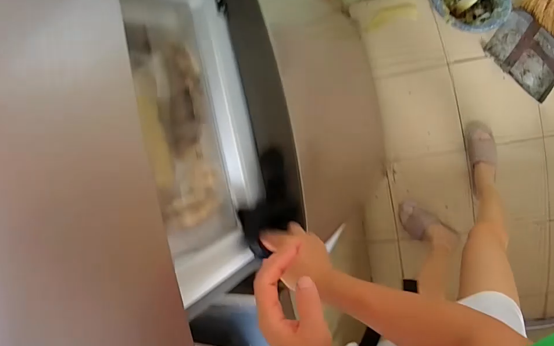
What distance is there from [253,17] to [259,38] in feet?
0.13

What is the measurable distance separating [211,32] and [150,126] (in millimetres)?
203

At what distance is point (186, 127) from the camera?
20.07 inches

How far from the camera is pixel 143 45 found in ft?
1.47

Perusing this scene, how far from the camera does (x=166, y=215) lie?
47.3 cm

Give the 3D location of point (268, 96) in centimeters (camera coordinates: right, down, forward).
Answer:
(-1.3, -12.3, 57.0)

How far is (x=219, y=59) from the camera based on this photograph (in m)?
0.56

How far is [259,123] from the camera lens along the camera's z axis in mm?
587

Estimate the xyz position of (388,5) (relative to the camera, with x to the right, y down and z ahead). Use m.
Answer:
(0.381, -0.571, 1.080)

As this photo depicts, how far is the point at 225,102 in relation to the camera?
1.839 ft

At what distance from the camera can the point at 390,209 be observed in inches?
48.88

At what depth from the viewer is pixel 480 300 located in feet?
1.48

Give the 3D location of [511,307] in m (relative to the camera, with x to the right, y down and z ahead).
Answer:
(0.373, 0.207, 0.446)

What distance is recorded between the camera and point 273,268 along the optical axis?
12.60 inches
